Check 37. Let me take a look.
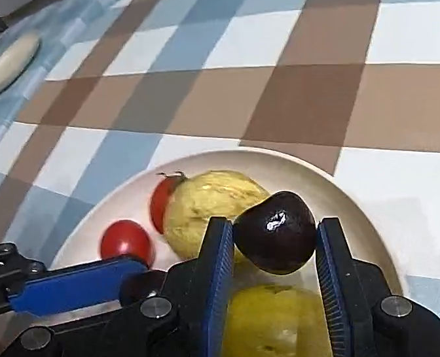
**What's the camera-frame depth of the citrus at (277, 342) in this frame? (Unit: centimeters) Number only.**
12.6

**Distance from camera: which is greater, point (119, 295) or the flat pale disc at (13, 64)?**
flat pale disc at (13, 64)

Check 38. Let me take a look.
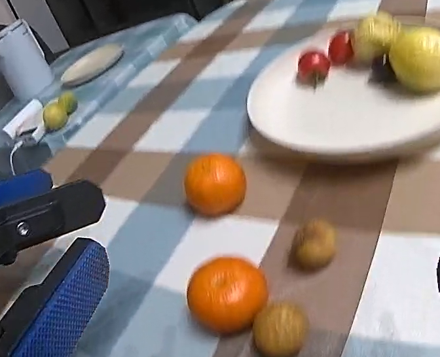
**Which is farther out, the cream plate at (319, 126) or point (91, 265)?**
cream plate at (319, 126)

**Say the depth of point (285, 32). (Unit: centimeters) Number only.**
50.8

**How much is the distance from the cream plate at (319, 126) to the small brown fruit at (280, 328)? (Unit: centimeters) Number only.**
18.6

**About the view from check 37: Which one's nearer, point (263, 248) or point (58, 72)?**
point (263, 248)

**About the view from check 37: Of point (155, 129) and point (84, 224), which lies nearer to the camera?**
point (84, 224)

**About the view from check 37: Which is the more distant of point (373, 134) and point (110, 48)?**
point (110, 48)

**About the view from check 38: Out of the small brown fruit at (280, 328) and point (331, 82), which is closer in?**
small brown fruit at (280, 328)

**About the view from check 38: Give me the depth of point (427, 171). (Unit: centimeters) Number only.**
24.1

